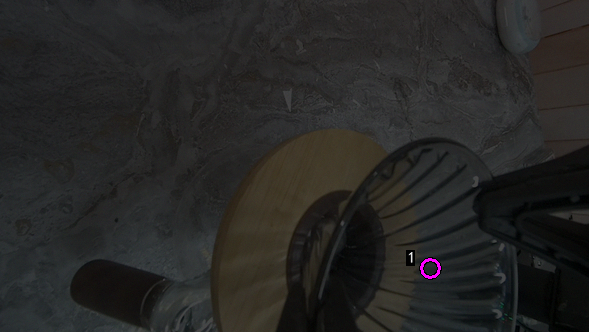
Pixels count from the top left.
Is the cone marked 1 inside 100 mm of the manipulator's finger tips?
yes
